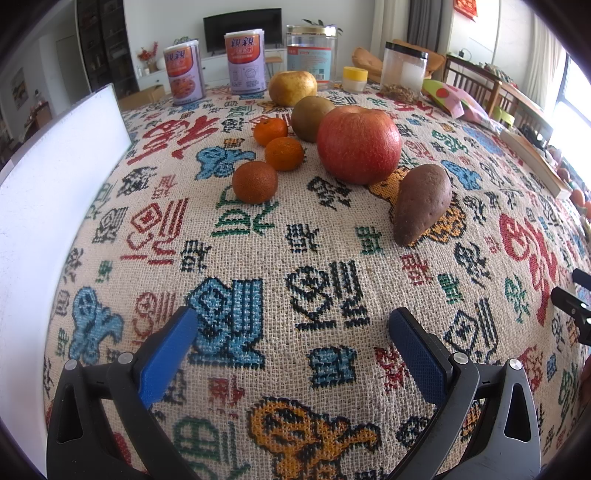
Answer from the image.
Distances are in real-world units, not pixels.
[INFO] est. distance the spot at pixel (304, 333) to the spot at pixel (353, 65): 114.5 in
[INFO] the spot at pixel (206, 330) camera range: 4.2 in
[INFO] more distant of the spot at pixel (396, 329) / the spot at pixel (353, 65): The spot at pixel (353, 65)
[INFO] nearest to cam (the spot at pixel (199, 150)|the spot at pixel (355, 312)): The spot at pixel (355, 312)
[INFO] camera-to-spot at pixel (304, 333) distance: 4.2 in
[INFO] lens-to-spot at pixel (258, 131) distance: 7.7 in
